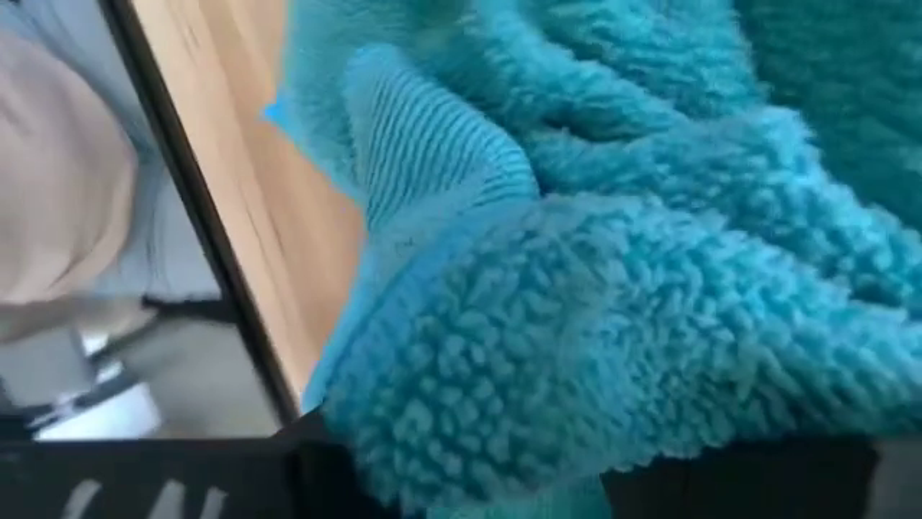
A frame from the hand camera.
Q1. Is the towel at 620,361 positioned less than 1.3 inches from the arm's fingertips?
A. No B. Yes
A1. A.

